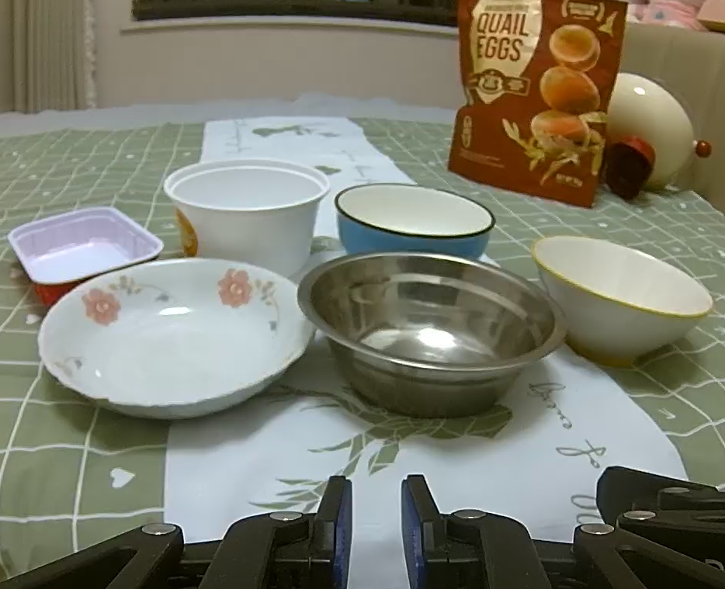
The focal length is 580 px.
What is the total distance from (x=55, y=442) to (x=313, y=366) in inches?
6.86

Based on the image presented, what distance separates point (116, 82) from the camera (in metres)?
2.218

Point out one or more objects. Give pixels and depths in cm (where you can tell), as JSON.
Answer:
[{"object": "white plastic tub", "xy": [248, 213], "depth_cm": 44.3}, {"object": "steel bowl", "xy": [431, 332], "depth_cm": 42.1}, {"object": "small purple tray", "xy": [85, 247], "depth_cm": 55.4}, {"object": "red quail-egg bag", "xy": [538, 85], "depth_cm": 79.9}, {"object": "floral white plate", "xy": [175, 340], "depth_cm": 40.5}, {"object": "blue bowl", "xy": [414, 221]}]

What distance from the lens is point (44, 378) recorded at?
0.346 metres

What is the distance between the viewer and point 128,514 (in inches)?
10.16

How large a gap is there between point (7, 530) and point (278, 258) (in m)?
0.308

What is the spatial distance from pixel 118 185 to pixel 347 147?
1.338 feet

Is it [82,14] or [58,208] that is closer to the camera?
[58,208]

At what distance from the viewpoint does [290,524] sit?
0.317ft

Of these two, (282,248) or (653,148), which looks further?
(653,148)

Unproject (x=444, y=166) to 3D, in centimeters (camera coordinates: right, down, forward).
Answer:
(13.5, -21.5, 94.9)

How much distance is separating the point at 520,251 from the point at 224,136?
0.660m

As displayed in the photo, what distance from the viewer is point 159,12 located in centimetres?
217.6

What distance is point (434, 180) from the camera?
83.3 cm

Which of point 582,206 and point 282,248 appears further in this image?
point 582,206

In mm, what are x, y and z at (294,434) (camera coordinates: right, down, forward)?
(-39, 79, 320)

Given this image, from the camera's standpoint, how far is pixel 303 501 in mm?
276

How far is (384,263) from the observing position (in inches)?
16.67
